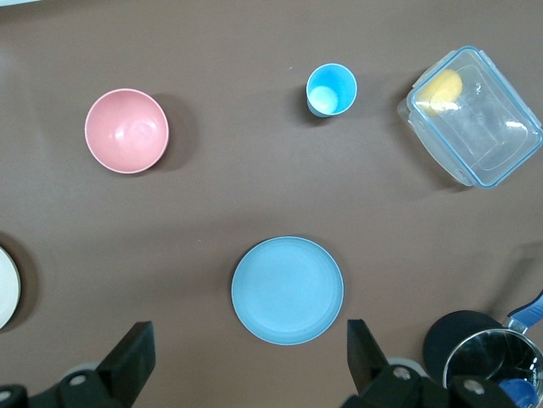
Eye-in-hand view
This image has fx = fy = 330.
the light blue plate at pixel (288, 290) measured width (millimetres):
204
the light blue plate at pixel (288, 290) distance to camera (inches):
24
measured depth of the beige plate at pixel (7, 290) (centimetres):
58
